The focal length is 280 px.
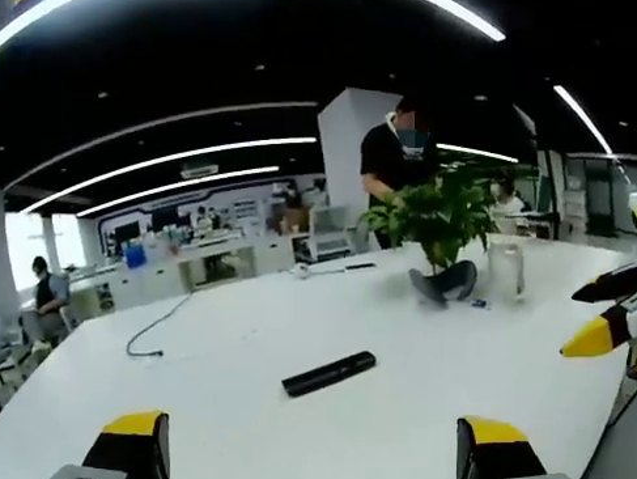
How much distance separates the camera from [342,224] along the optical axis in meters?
2.976

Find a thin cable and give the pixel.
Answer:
(149,327)

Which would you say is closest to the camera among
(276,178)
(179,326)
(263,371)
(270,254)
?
(263,371)

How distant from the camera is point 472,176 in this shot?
26.32 inches

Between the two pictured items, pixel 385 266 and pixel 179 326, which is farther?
pixel 385 266

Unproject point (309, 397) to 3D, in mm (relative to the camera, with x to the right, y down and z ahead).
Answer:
(-13, 217, 339)

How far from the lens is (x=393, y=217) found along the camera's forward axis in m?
0.717

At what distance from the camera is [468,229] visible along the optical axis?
61.7 cm

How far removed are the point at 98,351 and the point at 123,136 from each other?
3.701 metres

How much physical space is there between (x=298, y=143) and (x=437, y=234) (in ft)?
14.707

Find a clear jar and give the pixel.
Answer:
(506,268)

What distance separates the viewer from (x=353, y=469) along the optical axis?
0.204 m

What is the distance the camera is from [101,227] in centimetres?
397.8

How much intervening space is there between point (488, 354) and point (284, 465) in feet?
1.134

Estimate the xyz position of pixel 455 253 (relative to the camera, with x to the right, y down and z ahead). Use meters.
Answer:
(0.337, 0.025, 0.622)

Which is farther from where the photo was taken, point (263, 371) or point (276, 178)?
point (276, 178)

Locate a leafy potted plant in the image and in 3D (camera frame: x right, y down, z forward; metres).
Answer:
(440,225), at (0.295, -0.040, 0.630)

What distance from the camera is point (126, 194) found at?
4.091 meters

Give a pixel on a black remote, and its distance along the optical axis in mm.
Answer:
(328, 373), 372 mm

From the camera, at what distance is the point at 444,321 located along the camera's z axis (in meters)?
0.499

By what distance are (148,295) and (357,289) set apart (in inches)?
87.93
